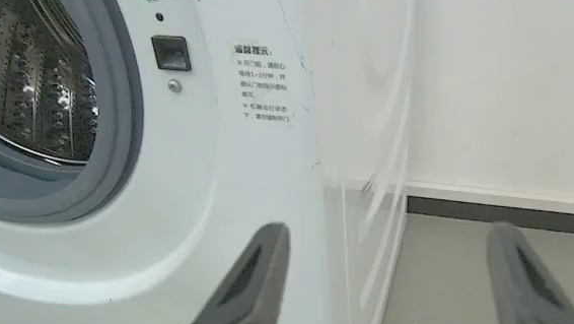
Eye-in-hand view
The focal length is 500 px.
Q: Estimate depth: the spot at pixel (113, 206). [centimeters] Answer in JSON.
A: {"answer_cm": 44.8}
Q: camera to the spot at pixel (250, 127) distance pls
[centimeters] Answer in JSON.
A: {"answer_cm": 32.9}
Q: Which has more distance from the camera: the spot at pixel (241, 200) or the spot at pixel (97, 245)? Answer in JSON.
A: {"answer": "spot at pixel (97, 245)"}
